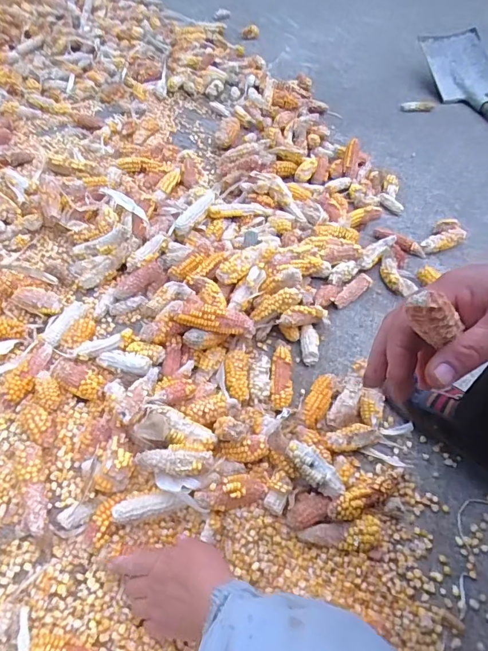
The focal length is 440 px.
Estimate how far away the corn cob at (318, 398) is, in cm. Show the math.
Edge pixels: (330, 374), (306, 426)
True size ≈ 8.4 cm
Size in pixels = sqrt((330 - 306)^2 + (426 - 374)^2) = 57 px
Depth = focal length * true size / size in pixels = 440 * 8.4 / 57 = 64.8 cm
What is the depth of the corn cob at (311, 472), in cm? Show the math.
Edge pixels: (289, 441), (342, 494)
True size ≈ 9.4 cm
Size in pixels = sqrt((342 - 289)^2 + (494 - 441)^2) = 75 px
Depth = focal length * true size / size in pixels = 440 * 9.4 / 75 = 55.1 cm
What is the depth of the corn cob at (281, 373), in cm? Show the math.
Edge pixels: (281, 343), (281, 410)
True size ≈ 10.2 cm
Size in pixels = 410 - 343 = 67 px
Depth = focal length * true size / size in pixels = 440 * 10.2 / 67 = 67.0 cm
